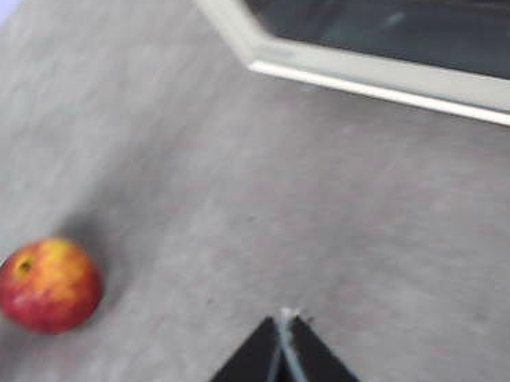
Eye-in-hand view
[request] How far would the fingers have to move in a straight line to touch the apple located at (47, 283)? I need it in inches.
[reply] 15.1 inches
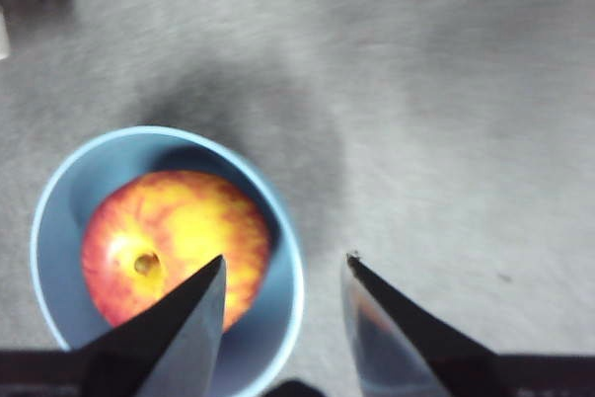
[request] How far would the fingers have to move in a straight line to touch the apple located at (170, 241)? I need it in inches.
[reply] 2.4 inches
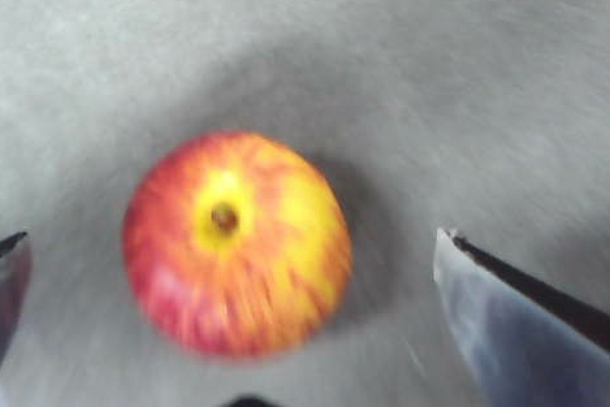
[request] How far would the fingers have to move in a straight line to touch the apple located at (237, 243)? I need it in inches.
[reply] 1.6 inches
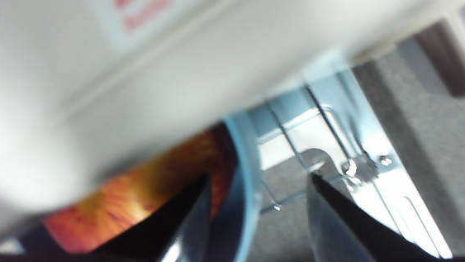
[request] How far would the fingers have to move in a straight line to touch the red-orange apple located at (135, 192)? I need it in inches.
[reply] 1.7 inches
